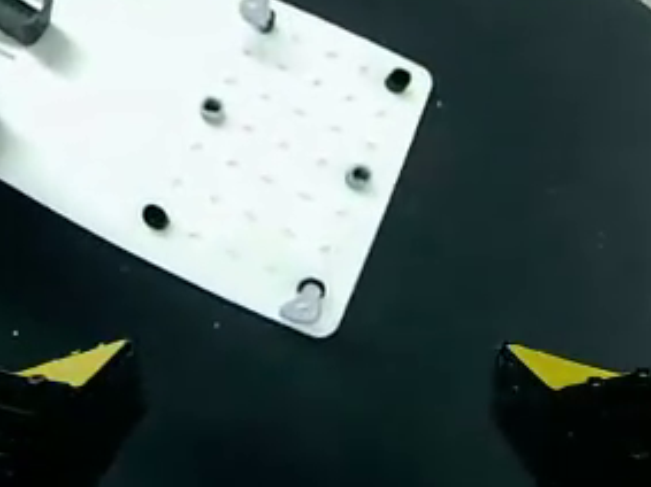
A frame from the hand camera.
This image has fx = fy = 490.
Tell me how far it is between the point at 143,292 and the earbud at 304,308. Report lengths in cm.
8.3 cm
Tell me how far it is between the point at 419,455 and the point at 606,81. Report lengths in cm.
28.3 cm
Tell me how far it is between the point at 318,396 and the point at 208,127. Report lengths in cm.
14.5 cm
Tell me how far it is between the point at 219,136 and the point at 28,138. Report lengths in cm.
10.3 cm
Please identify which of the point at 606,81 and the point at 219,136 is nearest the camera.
the point at 219,136
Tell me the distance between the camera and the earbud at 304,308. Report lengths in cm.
20.0 cm
